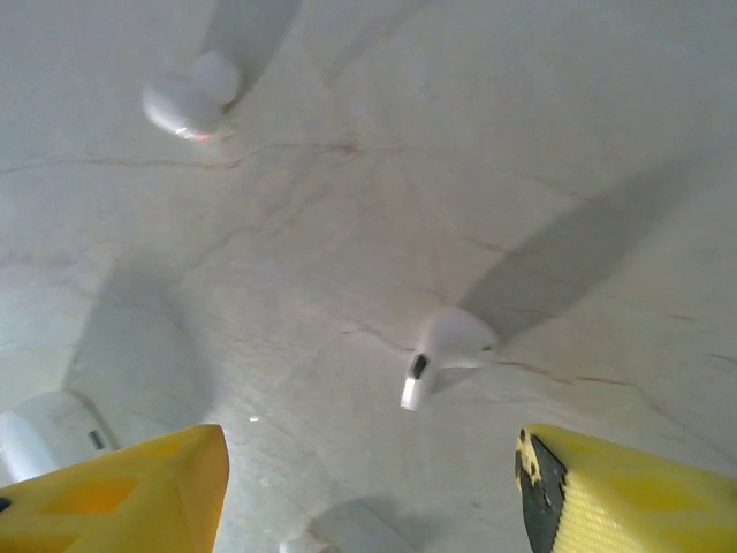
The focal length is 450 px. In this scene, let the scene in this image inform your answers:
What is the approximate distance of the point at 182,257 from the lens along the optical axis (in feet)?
0.481

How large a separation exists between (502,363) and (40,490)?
9.1cm

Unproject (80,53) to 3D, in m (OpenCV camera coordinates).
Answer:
(-0.090, -0.072, 0.143)

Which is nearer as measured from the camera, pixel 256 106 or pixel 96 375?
pixel 256 106

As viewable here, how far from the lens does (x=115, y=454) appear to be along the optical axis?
77 mm

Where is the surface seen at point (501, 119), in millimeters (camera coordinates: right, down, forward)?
(29, -33, 93)

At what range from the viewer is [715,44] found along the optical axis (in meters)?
0.076

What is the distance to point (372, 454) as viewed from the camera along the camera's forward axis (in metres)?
0.133

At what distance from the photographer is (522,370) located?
0.347 ft

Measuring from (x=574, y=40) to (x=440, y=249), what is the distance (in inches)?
1.93

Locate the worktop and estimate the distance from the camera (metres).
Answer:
[553, 138], 0.090 metres

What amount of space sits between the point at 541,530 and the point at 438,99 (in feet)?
0.287

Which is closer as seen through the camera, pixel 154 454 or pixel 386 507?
pixel 154 454

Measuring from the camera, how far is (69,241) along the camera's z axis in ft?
0.565

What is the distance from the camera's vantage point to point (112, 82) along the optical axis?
0.460 feet

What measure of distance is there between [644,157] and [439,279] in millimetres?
48

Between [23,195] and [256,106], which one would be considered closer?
[256,106]

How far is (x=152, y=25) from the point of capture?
0.127m
